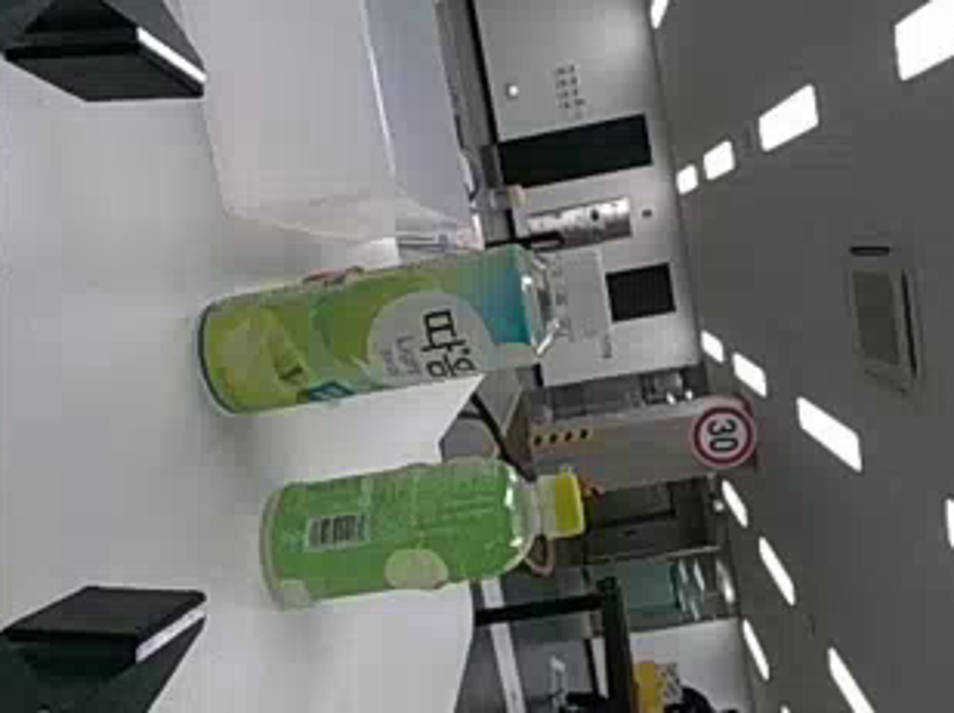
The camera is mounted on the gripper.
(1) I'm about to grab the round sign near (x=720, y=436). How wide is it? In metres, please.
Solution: approximately 0.449 metres
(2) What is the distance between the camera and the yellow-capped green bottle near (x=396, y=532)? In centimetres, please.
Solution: approximately 34.8 centimetres
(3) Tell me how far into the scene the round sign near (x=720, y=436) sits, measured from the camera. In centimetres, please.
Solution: approximately 480.1 centimetres
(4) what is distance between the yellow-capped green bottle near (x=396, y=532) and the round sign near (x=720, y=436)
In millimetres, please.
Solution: approximately 4718 millimetres
